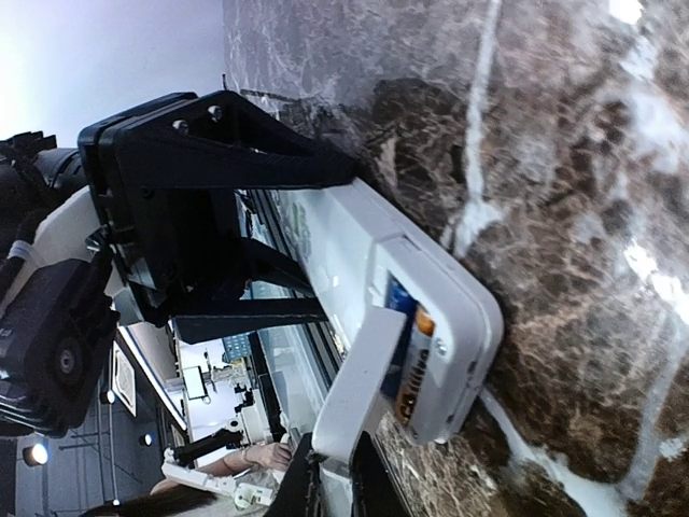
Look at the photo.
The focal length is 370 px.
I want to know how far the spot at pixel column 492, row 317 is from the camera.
Approx. 6.9cm
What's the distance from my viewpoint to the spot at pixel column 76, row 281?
Approx. 9.5cm
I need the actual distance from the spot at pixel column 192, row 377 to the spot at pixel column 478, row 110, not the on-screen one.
Approx. 362.6cm
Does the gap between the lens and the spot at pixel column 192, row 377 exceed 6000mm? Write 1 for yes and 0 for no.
0
